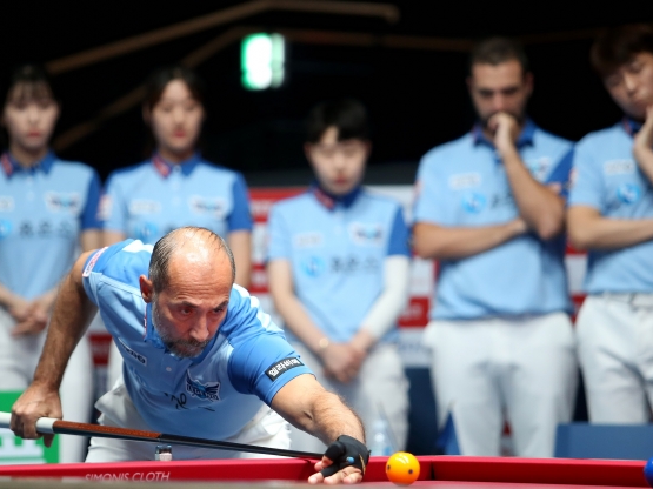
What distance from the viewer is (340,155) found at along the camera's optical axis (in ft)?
27.4

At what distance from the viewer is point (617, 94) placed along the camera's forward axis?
7.68 metres

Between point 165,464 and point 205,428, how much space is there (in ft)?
4.32

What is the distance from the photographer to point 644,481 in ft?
14.6

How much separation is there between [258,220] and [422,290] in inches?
33.3

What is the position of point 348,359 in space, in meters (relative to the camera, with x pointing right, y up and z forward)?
(0.09, -0.44, 7.82)

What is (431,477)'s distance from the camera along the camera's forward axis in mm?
4706

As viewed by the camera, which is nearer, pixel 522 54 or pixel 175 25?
pixel 522 54

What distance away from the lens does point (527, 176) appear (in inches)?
301

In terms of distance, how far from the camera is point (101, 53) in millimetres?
11445

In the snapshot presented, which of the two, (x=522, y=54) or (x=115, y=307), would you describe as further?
(x=522, y=54)

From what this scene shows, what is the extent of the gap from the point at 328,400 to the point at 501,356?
3.09m

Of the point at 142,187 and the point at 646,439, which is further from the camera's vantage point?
the point at 142,187

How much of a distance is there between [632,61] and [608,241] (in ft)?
2.24

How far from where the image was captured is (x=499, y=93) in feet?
26.1

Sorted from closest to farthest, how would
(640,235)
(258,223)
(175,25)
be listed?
(640,235) → (258,223) → (175,25)

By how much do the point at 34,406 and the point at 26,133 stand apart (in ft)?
9.98

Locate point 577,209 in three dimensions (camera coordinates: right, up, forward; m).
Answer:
(0.94, 0.13, 7.61)

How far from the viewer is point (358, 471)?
418cm

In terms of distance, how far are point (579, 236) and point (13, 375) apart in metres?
2.39

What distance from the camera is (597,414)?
7366mm

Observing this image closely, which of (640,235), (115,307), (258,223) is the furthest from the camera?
(258,223)

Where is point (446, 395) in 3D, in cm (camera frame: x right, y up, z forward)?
(46, -58, 776)
